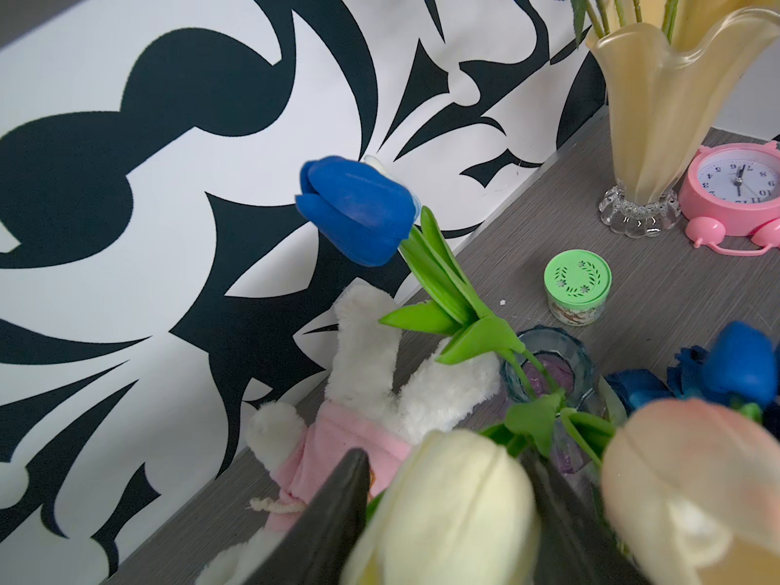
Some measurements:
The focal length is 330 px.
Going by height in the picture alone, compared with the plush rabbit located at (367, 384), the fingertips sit lower.
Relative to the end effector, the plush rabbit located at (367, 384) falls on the left.
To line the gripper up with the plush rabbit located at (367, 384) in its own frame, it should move 2.7 inches left and 5.4 inches down.
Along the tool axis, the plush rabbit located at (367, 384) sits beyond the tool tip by 7.0 inches.
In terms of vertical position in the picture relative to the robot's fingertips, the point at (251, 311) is further up.
